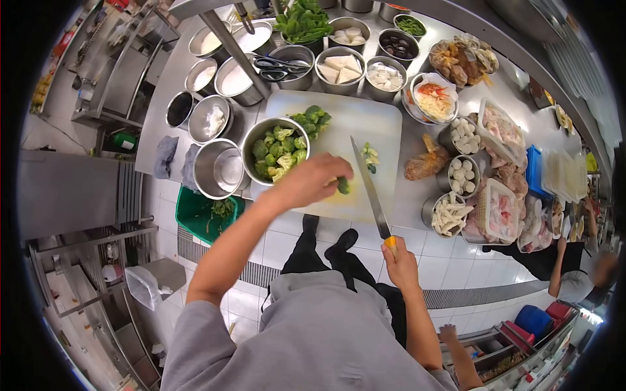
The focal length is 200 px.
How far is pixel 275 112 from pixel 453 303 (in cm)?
194.2

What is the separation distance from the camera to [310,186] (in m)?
0.321

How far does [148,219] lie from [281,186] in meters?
1.917

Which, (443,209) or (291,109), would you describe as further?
(291,109)

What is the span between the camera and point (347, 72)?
0.465 m

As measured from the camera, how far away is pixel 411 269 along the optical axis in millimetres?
407

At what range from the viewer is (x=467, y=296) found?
4.277 feet

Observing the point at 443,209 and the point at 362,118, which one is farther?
the point at 362,118

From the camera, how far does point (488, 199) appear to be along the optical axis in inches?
15.96

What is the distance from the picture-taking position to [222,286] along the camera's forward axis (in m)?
0.296

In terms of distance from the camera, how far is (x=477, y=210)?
1.528 ft

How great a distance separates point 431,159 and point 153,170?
3.149 feet

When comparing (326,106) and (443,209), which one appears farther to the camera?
(326,106)

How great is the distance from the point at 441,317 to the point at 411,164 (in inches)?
64.12

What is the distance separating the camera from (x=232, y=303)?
1416 millimetres

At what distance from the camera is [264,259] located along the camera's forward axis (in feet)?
4.481

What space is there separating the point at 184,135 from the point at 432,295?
192.9cm

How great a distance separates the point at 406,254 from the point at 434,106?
0.391 metres

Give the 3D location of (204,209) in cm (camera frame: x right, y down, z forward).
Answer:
(-74.0, 11.2, 110.1)

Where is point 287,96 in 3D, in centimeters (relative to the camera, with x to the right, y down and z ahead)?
(-10.1, -27.8, 53.5)

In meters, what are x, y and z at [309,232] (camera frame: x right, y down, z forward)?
(-0.082, 0.263, 1.270)
